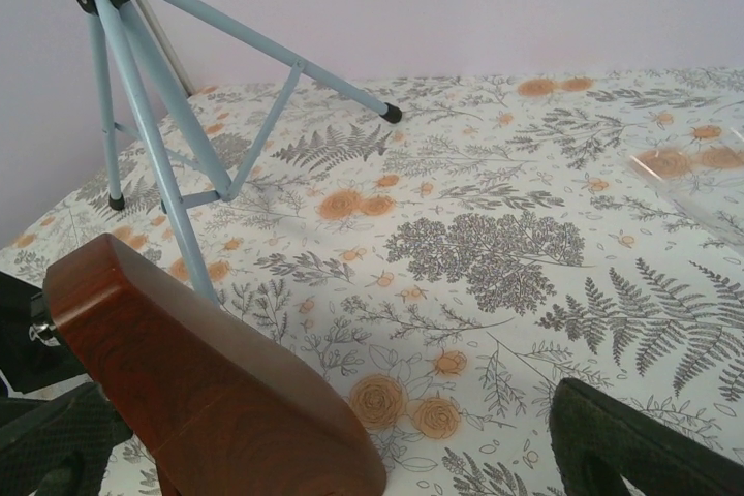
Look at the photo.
Question: A curtain is lowered over the photo from its top edge. Which of the thin metal rod seen at x=112, y=23 or the brown wooden metronome seen at x=245, y=426 gets covered first?
Answer: the thin metal rod

Question: If the gripper drifted off the thin metal rod seen at x=112, y=23 and ended up over the brown wooden metronome seen at x=245, y=426, which way did it drift, left or right?
Answer: right

Question: Suppose a sound pulse were emitted from the camera. Which would it hit later, the thin metal rod seen at x=112, y=23 or the brown wooden metronome seen at x=245, y=426?
Answer: the thin metal rod

Question: If a sheet were pulled sideways across the picture so it covered the thin metal rod seen at x=112, y=23 before the brown wooden metronome seen at x=245, y=426, which side would it come from, right or left?
Answer: left

Question: To get the thin metal rod seen at x=112, y=23 sharp after focusing on the brown wooden metronome seen at x=245, y=426, would the focus have to move closer in?
Answer: no

